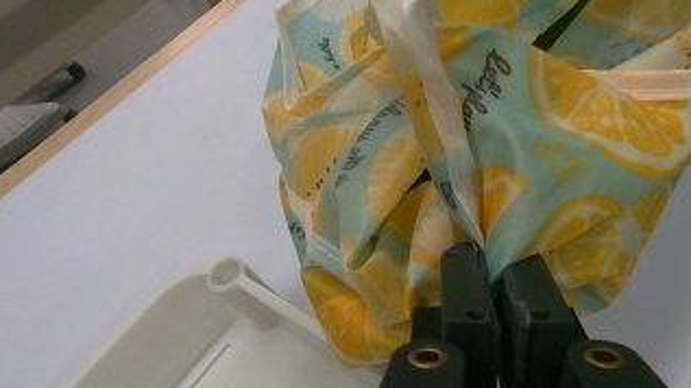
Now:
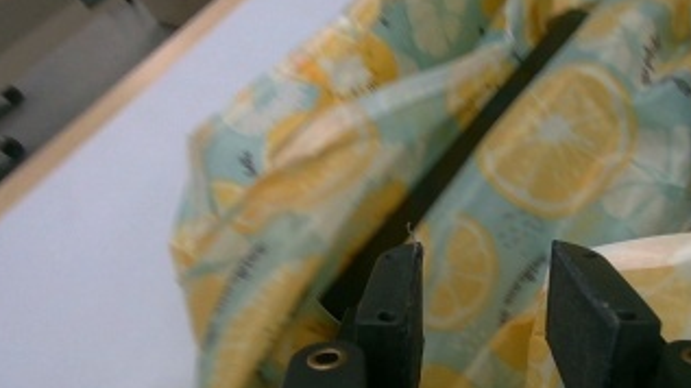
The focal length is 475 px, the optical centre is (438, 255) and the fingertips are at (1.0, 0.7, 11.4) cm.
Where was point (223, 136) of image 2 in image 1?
[304, 17]
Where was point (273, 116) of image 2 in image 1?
[352, 3]
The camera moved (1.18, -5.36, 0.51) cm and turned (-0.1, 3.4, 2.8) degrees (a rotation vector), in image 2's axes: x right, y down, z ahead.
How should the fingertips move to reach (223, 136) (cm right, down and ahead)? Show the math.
Match in image 1: (304, 17)
Lens distortion: small
Corrected for the turn = (304, 17) rotated by (0.1, -3.4, -2.8) degrees = (261, 19)
Shift in y = 19 − 136 = -117 px
Pixels from centre = 19 − 255 = -236 px
Depth = (focal length × move down − pixels from centre × move ahead) ÷ shift = (475 × (-5.36) − (-236) × 0.51) ÷ (-117) = (-2546 − (-120.36)) ÷ (-117) = -2425.64 ÷ (-117) = 20.7 cm
Right of the camera = (x − centre x) × depth ÷ focal length = (223 − 438) × 20.7 ÷ 475 = -9.4 cm
Down from the camera = (y − centre y) × depth ÷ focal length = (136 − 255) × 20.7 ÷ 475 = -5.2 cm
Offset = (right, down, depth) − fingertips = (-9.4, -5.2, 20.7) − (1.0, 0.7, 11.4) = (-10.4, -5.9, 9.3) cm
Is that point where the fingertips would close? no
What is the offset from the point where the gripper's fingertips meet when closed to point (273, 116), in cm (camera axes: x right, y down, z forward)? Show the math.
Match in image 1: (352, 3)
Lens distortion: small
Corrected for the turn = (352, 3) rotated by (0.1, -3.4, -2.8) degrees = (310, 4)
Shift in y = 4 − 116 = -112 px
Pixels from centre = 4 − 255 = -251 px
Depth = (focal length × move down − pixels from centre × move ahead) ÷ shift = (475 × (-5.36) − (-251) × 0.51) ÷ (-112) = (-2546 − (-128.01)) ÷ (-112) = -2417.99 ÷ (-112) = 21.6 cm
Right of the camera = (x − centre x) × depth ÷ focal length = (273 − 438) × 21.6 ÷ 475 = -7.5 cm
Down from the camera = (y − centre y) × depth ÷ focal length = (116 − 255) × 21.6 ÷ 475 = -6.3 cm
Offset = (right, down, depth) − fingertips = (-7.5, -6.3, 21.6) − (1.0, 0.7, 11.4) = (-8.5, -7.0, 10.2) cm
Is that point where the fingertips would close? no
